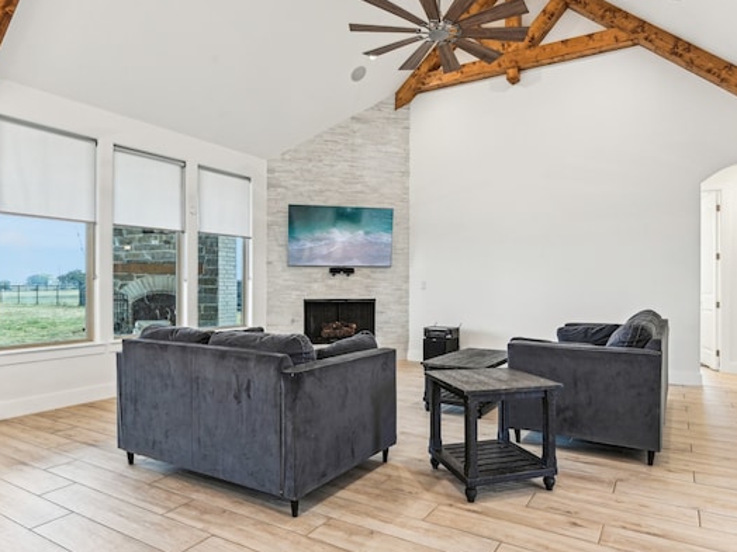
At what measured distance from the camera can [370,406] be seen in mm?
3085

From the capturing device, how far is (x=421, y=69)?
741 centimetres

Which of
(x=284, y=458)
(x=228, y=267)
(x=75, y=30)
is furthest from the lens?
(x=228, y=267)

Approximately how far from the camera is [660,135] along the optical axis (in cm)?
578

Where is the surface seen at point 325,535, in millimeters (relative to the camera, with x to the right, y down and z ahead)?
(-199, 1226, 2368)

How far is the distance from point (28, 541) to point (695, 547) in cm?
304

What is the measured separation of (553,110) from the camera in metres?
6.47

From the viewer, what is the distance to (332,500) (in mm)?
2753

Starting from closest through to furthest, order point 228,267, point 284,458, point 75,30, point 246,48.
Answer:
point 284,458
point 75,30
point 246,48
point 228,267

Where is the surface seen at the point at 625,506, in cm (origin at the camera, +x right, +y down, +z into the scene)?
(136, 122, 259)

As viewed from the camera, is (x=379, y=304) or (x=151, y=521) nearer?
(x=151, y=521)

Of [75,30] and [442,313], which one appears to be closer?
[75,30]

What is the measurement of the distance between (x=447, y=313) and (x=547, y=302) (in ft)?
4.78

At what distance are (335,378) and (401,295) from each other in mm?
4916

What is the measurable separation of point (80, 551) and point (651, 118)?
6627 millimetres

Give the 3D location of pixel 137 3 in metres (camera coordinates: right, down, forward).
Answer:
(-2.02, -2.40, 4.49)

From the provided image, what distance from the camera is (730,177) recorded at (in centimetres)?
633

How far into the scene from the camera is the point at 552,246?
6475 mm

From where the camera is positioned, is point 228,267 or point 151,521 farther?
point 228,267

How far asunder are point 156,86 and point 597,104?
5159mm

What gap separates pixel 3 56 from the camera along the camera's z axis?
435 cm

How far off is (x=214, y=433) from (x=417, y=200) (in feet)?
17.8

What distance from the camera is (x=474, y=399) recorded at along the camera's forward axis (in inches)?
106
